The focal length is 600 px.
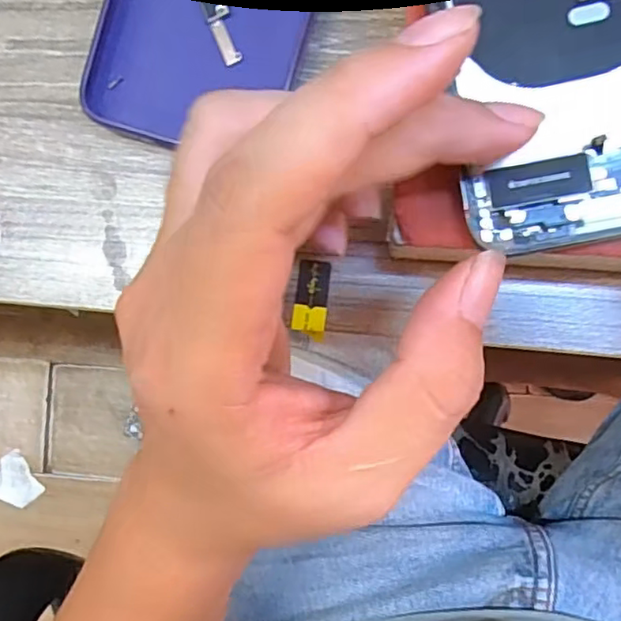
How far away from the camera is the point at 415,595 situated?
0.339m

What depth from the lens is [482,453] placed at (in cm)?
49.0

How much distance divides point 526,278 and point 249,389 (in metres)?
0.115

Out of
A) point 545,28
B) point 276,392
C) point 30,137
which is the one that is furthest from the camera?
point 30,137

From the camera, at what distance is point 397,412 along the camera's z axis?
0.468 feet

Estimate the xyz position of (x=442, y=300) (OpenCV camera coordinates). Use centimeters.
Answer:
(3.1, -0.2, 14.2)

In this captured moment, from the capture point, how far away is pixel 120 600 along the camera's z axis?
0.704 ft

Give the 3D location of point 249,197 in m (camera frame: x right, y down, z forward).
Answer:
(-0.011, -0.020, 0.108)

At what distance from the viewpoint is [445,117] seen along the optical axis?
13.5cm

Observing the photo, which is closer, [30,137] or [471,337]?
[471,337]

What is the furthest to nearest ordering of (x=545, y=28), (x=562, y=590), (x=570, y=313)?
(x=562, y=590)
(x=570, y=313)
(x=545, y=28)

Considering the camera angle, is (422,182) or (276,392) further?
(422,182)

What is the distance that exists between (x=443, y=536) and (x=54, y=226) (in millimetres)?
281

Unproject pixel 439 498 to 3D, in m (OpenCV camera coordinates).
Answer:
(0.083, 0.121, 0.385)

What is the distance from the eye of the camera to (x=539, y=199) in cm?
15.9

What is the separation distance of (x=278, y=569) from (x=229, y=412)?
253mm

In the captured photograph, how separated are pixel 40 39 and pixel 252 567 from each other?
0.961 ft

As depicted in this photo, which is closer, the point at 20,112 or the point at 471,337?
the point at 471,337

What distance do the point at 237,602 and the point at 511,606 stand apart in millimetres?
161

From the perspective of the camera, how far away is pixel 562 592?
34.4cm

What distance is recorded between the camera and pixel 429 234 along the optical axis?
0.169m

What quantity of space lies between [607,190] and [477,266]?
47 mm

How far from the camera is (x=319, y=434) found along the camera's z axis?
5.94 inches
